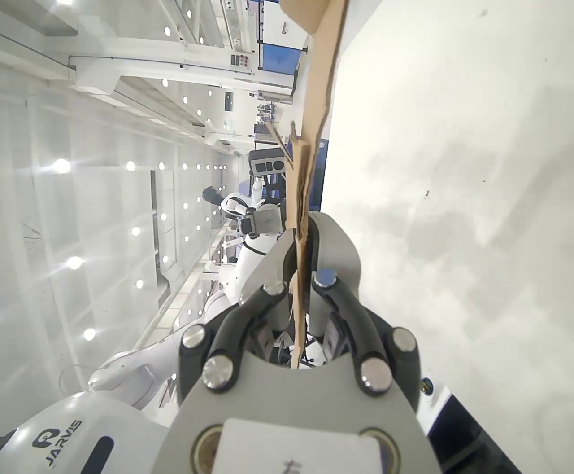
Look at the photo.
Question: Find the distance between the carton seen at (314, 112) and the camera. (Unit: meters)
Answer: approx. 0.087 meters

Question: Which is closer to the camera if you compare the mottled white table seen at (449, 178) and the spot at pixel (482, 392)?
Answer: the spot at pixel (482, 392)

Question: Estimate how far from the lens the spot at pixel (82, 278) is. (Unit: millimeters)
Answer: approx. 3238 millimeters

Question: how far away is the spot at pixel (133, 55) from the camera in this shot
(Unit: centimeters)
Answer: approx. 343.3 centimeters

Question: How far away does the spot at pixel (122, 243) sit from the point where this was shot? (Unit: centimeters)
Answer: approx. 410.7 centimeters

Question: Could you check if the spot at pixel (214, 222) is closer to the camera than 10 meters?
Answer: yes

